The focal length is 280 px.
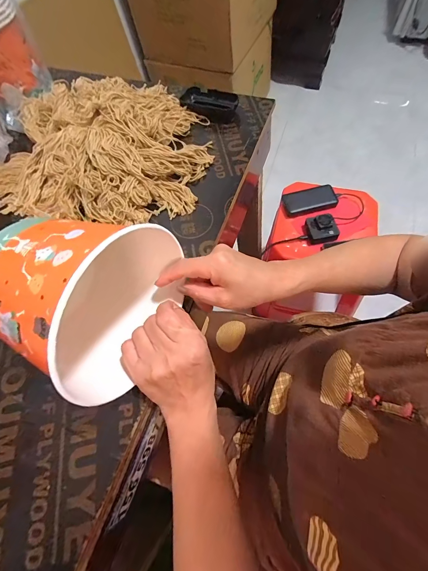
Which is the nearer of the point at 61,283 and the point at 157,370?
the point at 61,283

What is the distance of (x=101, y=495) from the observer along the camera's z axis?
300 millimetres

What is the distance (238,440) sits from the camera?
50.1cm

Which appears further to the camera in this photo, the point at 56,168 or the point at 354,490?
the point at 56,168

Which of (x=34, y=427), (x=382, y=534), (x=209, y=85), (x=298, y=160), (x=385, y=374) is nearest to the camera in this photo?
(x=382, y=534)

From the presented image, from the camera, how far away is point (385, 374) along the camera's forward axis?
25.1 cm

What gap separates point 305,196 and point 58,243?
718 millimetres

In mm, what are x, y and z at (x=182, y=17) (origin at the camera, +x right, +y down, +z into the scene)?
(-111, -954, 873)

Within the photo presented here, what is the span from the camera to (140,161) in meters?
0.407

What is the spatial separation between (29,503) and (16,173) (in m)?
0.444

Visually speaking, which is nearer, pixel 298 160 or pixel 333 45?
pixel 298 160

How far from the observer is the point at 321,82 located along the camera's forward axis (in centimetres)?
168.6

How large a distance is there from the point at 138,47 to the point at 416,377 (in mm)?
1487

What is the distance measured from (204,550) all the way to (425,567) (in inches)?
7.37

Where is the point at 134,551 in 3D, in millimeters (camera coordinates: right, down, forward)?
(-158, 538, 671)

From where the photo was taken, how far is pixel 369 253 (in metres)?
0.338

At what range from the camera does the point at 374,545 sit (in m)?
0.184

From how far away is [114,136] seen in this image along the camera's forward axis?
41.2cm

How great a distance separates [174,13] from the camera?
0.876m

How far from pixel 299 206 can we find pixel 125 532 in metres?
0.880

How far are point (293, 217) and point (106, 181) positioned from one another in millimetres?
540

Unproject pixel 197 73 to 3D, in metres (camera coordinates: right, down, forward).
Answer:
(-0.073, -0.938, 1.114)

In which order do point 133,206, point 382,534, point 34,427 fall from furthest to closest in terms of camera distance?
1. point 133,206
2. point 34,427
3. point 382,534
